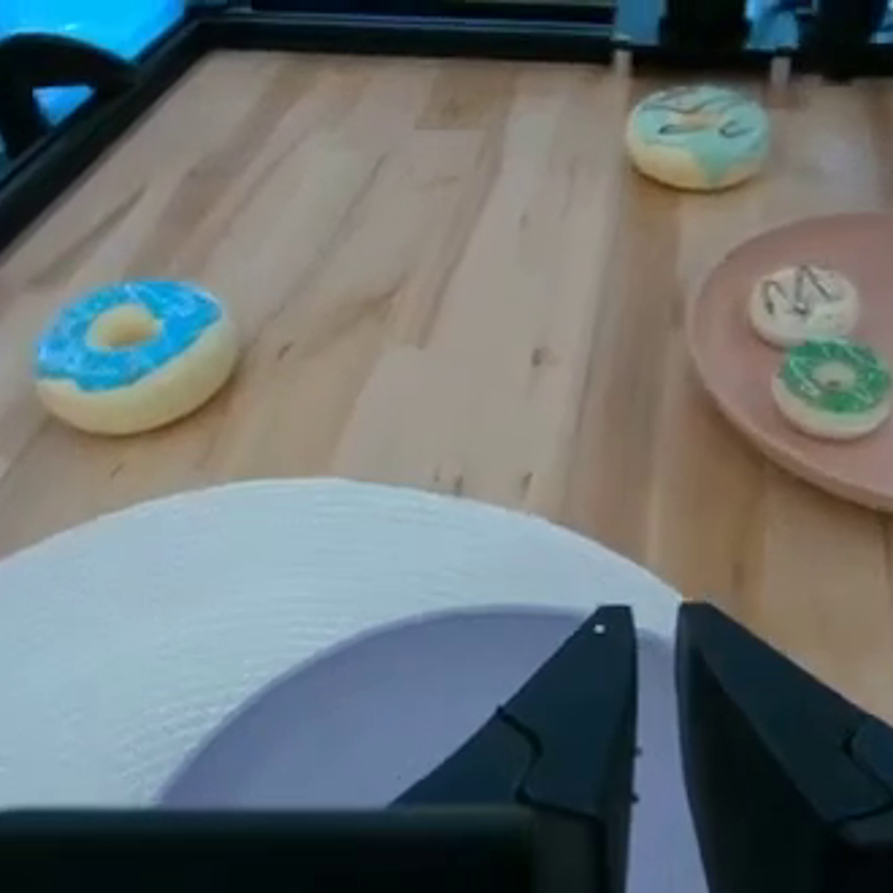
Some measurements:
Q1. After a horizontal flip of this photo, the gripper would be on which side of the blue donut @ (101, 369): right or left?
A1. left

Q2. Pushing the blue donut leftward: does that bring it nearer the image centre?
A2. no

